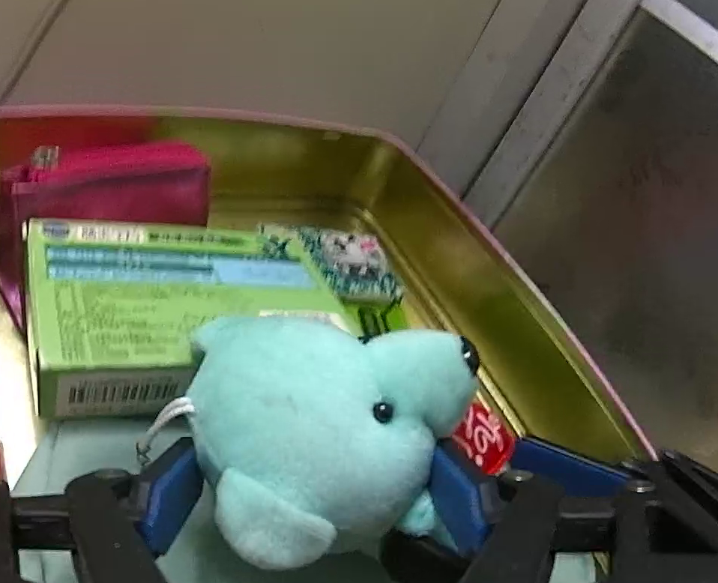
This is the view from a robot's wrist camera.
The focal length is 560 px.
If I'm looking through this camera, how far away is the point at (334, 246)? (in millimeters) 291 millimeters
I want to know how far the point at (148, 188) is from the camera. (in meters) 0.214 meters
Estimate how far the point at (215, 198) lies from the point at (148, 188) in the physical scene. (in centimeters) 9.3 centimeters
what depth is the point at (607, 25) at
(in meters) 0.379 meters
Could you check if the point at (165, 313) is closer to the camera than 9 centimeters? no
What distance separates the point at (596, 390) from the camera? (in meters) 0.239 meters
